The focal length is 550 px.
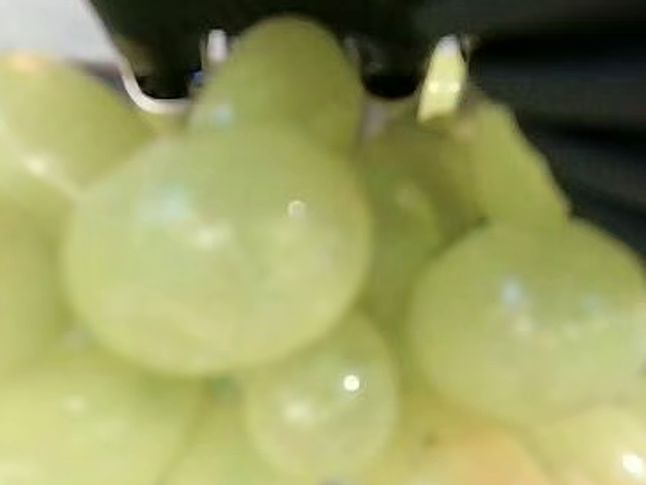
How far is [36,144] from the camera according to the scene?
64mm

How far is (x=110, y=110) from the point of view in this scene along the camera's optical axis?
0.241 feet

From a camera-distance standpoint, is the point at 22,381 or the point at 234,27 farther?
the point at 234,27

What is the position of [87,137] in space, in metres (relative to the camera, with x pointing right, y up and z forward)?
(-0.027, 0.012, 0.068)

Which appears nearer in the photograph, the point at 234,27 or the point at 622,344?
the point at 622,344

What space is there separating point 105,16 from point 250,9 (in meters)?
0.019

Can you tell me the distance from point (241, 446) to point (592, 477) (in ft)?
0.158

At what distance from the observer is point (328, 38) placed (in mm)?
80

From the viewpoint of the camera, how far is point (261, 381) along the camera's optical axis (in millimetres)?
64

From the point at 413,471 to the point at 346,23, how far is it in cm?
6.1

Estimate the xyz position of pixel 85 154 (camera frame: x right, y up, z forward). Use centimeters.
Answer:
(-2.7, 0.9, 6.6)

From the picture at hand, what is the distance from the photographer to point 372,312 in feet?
0.243

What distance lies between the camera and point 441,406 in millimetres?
70

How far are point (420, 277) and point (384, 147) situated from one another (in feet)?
0.090

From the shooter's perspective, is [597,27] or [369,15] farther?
[369,15]

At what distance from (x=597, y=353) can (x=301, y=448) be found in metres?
0.035

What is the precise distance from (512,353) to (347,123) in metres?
0.038

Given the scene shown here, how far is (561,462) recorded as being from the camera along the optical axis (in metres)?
0.073

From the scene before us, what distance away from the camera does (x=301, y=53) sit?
0.077 metres

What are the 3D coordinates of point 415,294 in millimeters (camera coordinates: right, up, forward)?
(12, -7, 72)

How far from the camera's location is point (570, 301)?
0.199ft
